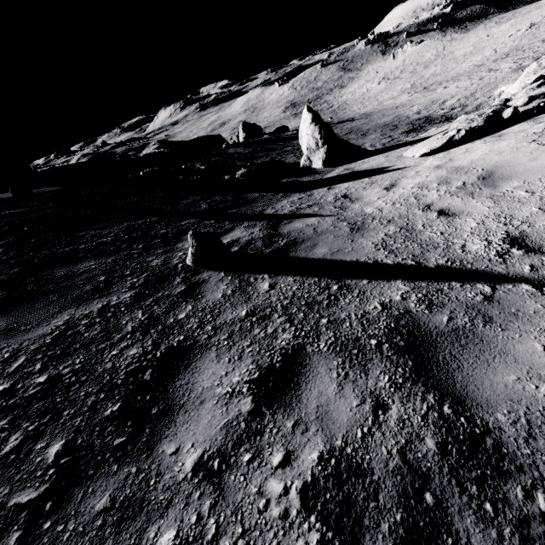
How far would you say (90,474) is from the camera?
5.56ft

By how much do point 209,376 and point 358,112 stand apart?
50450 mm

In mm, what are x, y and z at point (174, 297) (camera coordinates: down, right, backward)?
(329, -1275, -3564)

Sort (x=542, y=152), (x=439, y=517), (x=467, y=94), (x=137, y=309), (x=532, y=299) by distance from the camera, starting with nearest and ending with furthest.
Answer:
(x=439, y=517), (x=532, y=299), (x=137, y=309), (x=542, y=152), (x=467, y=94)

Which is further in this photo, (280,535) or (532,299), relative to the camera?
(532,299)

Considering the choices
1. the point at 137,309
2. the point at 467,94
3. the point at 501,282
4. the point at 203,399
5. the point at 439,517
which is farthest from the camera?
the point at 467,94

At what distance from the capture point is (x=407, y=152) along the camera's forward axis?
8.97 m

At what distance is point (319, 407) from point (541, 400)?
137 cm

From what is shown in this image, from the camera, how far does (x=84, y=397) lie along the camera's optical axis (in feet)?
7.32

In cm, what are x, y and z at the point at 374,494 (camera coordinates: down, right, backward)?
(116, 53, -142)

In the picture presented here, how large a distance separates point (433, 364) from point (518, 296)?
1297 mm

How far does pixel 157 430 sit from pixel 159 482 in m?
0.36

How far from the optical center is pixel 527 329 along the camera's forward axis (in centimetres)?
221

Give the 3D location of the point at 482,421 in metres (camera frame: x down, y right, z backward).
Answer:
(0.91, 1.27, -1.65)

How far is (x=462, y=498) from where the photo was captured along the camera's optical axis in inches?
53.2

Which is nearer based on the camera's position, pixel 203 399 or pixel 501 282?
pixel 203 399

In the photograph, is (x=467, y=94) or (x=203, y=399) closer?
(x=203, y=399)

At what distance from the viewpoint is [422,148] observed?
26.5 ft

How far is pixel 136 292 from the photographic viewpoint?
149 inches

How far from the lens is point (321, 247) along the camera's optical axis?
4.32 meters

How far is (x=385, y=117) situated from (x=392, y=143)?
17935mm

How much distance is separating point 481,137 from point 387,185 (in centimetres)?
333

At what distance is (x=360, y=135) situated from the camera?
74.4 feet
